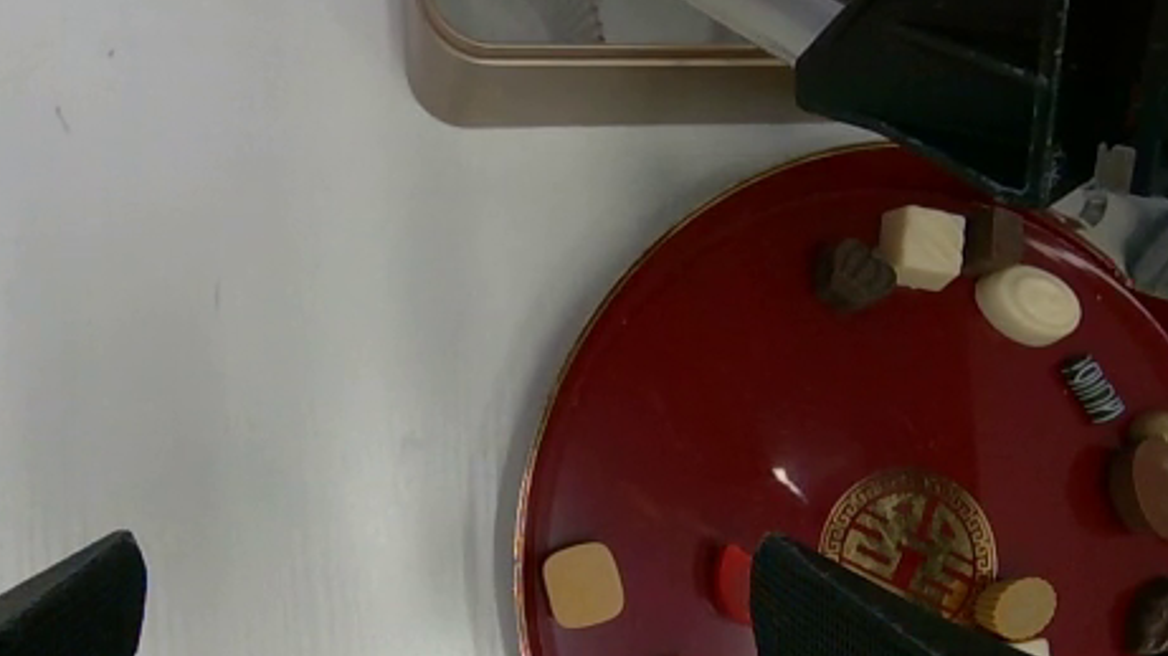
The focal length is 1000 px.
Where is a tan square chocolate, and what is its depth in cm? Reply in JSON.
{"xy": [584, 583], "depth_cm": 33.9}
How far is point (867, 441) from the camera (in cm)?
36.5
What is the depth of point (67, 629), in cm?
12.0
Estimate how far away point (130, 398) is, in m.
0.34
